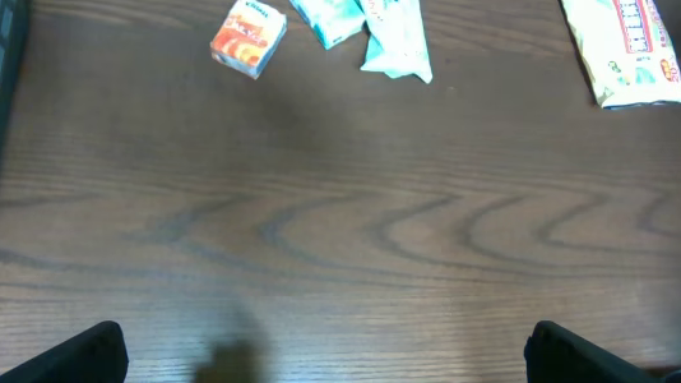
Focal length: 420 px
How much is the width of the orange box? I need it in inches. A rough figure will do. 2 inches
